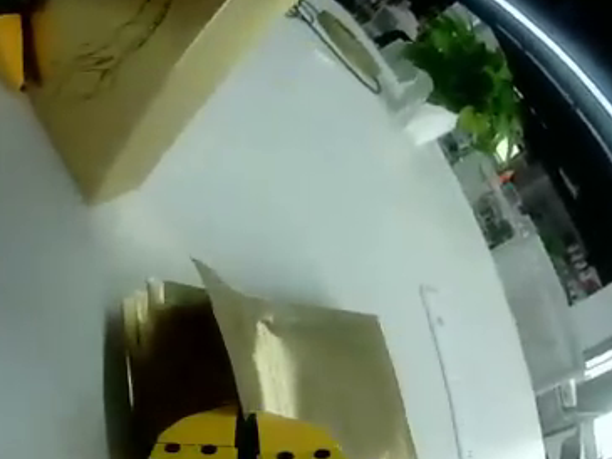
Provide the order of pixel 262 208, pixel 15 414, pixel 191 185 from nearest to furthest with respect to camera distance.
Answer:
pixel 15 414
pixel 191 185
pixel 262 208

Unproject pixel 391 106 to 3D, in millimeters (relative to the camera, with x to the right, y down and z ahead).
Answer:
(222, -310, 852)

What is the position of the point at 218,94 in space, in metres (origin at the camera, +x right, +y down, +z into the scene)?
(-0.073, -0.118, 0.287)

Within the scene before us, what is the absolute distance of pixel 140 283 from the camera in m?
0.153

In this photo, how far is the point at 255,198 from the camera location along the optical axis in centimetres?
25.2

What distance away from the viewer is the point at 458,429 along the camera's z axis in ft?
1.036

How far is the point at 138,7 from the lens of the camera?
0.096 meters

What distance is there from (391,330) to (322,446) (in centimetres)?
23.3

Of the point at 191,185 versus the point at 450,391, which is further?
the point at 450,391

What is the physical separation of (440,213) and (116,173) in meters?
0.617

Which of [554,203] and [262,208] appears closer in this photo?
[262,208]

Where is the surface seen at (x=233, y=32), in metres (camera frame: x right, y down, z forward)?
(-0.023, -0.068, 0.107)

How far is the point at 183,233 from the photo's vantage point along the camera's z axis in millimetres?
188

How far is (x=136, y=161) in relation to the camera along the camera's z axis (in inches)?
5.78

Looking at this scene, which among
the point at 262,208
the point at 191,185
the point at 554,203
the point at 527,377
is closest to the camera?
the point at 191,185

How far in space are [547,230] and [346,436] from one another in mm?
6058

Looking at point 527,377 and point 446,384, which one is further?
point 527,377

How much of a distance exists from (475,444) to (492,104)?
630 millimetres

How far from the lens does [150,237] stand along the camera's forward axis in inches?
6.68

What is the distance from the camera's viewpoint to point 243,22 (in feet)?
0.344

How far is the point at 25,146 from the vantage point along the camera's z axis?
5.28 inches

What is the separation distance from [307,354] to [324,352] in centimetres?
1.4

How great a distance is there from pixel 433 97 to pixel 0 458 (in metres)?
0.852
